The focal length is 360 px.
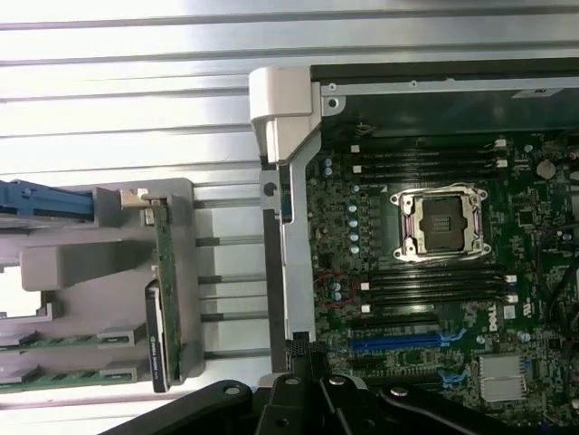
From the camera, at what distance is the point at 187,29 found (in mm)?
382

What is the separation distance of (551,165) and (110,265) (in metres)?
0.443

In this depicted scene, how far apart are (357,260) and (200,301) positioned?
170 millimetres

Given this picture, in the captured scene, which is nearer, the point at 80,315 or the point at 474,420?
the point at 474,420

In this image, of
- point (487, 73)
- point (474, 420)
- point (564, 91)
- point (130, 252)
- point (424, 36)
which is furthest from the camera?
point (424, 36)

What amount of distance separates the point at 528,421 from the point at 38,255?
0.470 metres

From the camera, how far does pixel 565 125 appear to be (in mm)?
353

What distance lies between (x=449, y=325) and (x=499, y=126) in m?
0.205

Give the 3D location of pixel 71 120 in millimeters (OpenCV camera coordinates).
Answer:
(-232, -108, 377)

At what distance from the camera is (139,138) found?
37.8 cm

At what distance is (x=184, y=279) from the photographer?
0.370 m

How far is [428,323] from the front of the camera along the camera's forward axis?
0.360 metres

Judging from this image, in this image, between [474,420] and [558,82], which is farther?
[558,82]

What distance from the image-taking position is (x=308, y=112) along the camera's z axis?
21.3 cm

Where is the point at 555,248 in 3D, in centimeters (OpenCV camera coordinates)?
(27.6, 2.8, 36.5)

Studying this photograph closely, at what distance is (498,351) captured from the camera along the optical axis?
14.30 inches

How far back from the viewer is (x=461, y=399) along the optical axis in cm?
36.1

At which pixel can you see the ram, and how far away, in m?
(74, 342), 0.347 m
